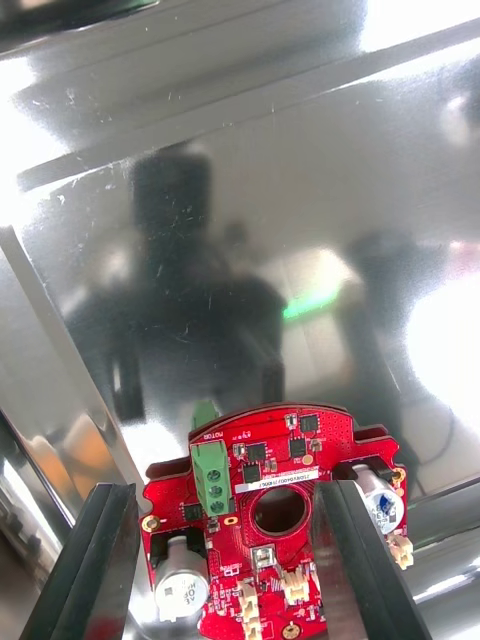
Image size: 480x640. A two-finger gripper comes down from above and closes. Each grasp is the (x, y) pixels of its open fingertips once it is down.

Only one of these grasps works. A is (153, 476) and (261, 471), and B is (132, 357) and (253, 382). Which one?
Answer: A

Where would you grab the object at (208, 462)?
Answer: [[156, 480], [260, 469]]

